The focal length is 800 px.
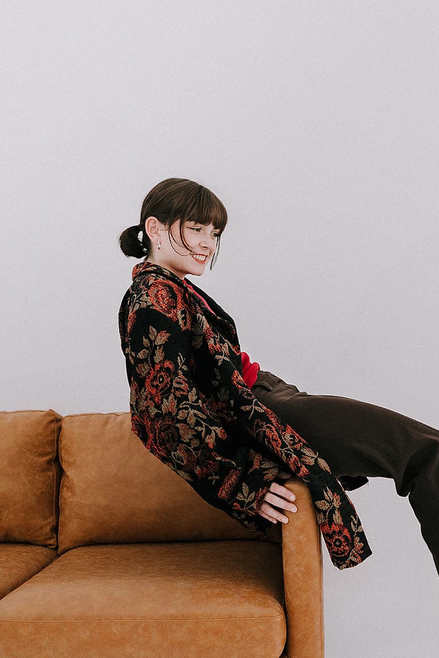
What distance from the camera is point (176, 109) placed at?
118 inches

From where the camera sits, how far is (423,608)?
2752mm

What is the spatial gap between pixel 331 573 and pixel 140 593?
3.81ft

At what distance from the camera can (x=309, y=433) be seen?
202 centimetres

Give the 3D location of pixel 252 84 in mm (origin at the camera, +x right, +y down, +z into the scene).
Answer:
(122, -897, 2964)

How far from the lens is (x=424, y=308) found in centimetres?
283

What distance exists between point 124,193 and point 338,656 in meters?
1.82

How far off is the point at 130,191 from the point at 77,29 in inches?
25.8

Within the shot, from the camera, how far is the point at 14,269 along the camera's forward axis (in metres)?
3.05

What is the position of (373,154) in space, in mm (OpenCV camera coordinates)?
(554, -627, 2882)

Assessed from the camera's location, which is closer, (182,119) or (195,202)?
(195,202)

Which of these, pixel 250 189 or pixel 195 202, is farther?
pixel 250 189

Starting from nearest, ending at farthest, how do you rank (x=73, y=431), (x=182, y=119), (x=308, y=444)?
(x=308, y=444)
(x=73, y=431)
(x=182, y=119)

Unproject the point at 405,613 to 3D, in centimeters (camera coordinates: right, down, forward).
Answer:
(65, 99, 275)

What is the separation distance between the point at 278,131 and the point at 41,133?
35.1 inches

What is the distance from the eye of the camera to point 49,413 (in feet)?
8.53

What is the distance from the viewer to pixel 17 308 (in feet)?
9.98

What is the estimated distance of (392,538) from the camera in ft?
9.19

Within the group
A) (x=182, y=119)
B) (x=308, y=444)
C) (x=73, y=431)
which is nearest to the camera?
(x=308, y=444)

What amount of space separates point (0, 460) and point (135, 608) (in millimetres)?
872

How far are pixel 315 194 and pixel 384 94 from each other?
0.44m

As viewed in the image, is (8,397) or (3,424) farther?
(8,397)

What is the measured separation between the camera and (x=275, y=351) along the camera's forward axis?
9.49 feet
